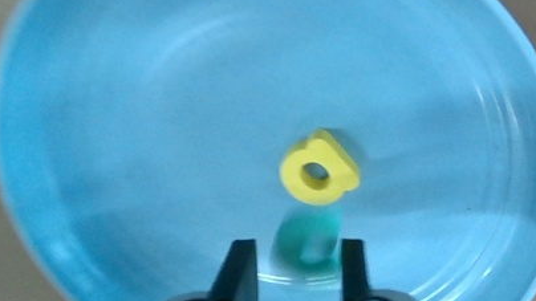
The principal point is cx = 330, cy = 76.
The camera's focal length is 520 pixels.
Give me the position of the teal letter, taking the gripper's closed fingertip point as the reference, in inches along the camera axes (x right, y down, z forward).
(0.0, 0.1, 1.6)
